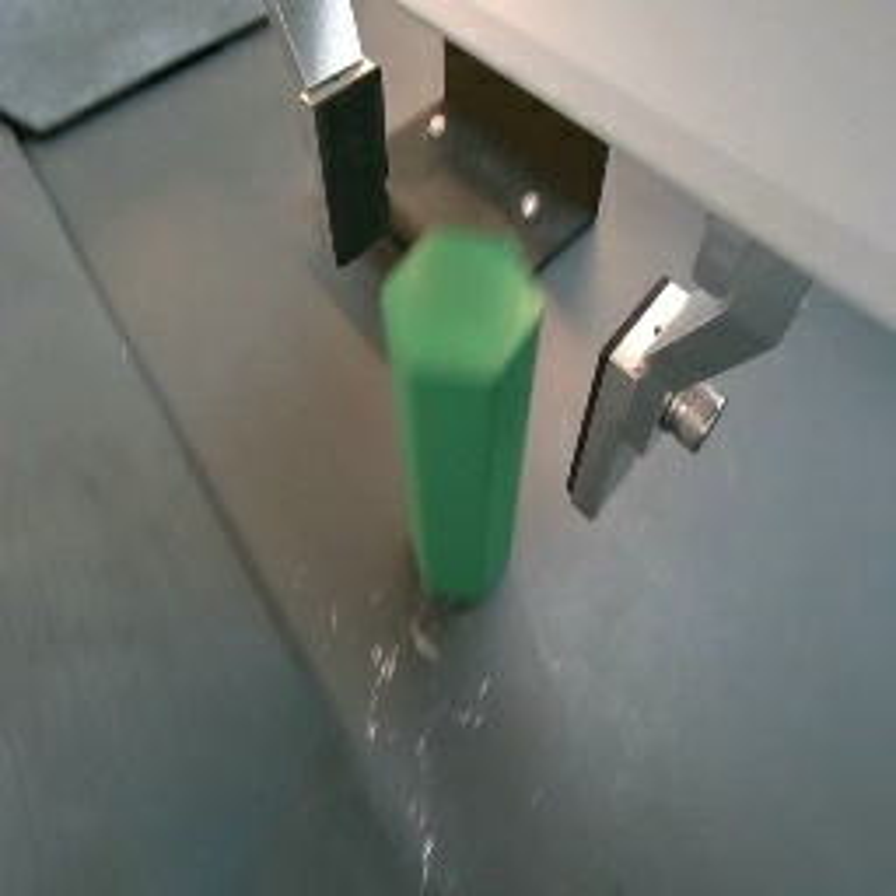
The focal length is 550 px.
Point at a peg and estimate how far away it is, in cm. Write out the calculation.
Pixel: (467, 421)
Edges: (400, 416), (526, 416)
Apparent size = 526 - 400 = 126 px
Physical size ≈ 3.4 cm
Distance from the camera = focal length · physical size / apparent size = 550 · 3.4 / 126 = 14.8 cm
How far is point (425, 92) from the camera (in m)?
0.356
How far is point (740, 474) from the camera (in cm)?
22.7
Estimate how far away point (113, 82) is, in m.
0.360
